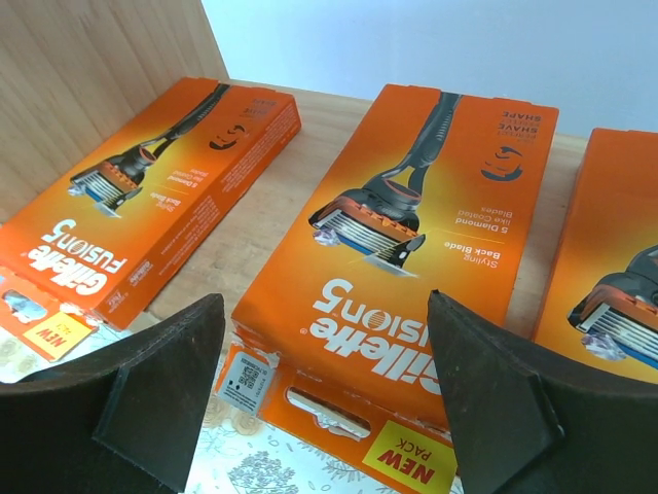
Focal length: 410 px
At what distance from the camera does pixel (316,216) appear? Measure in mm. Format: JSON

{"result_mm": 196}

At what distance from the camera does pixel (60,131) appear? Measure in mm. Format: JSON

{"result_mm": 237}

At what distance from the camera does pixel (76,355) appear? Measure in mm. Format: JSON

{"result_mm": 177}

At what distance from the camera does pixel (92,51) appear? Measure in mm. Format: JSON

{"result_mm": 239}

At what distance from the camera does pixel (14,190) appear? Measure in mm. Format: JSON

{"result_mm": 226}

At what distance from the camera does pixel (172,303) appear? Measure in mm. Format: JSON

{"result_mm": 206}

